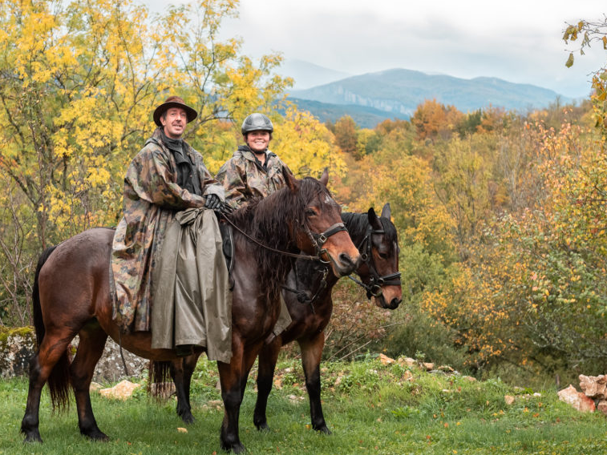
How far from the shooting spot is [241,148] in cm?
800

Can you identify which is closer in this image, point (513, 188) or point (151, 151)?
point (151, 151)

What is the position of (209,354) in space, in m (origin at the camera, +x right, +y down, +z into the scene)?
(-0.81, 1.09, 6.04)

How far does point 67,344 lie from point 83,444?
2.98ft

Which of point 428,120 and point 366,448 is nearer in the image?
point 366,448

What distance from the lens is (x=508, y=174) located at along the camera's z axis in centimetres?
3491

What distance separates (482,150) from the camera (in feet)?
155

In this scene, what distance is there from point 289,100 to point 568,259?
10.2 meters

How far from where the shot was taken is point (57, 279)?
6430 millimetres

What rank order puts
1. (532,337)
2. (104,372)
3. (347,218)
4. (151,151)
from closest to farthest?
(151,151), (347,218), (104,372), (532,337)

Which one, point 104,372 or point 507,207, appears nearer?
point 104,372

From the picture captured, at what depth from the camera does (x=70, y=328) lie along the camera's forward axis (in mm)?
6417

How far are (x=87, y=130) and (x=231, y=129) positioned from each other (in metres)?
6.30

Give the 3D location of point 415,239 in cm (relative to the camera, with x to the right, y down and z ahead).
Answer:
(524, 53, 3305)

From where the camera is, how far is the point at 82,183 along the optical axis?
533 inches

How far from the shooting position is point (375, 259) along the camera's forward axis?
7451mm

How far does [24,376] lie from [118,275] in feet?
14.6

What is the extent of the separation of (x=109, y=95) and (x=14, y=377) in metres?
9.87

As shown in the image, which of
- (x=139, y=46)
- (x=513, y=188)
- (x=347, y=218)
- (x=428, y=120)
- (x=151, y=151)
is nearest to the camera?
(x=151, y=151)

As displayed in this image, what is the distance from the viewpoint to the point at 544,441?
7173 millimetres

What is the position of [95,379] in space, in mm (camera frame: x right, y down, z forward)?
(-3025, 2203, 10120)

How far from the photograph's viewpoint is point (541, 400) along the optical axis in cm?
918

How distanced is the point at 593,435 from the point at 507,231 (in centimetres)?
1050
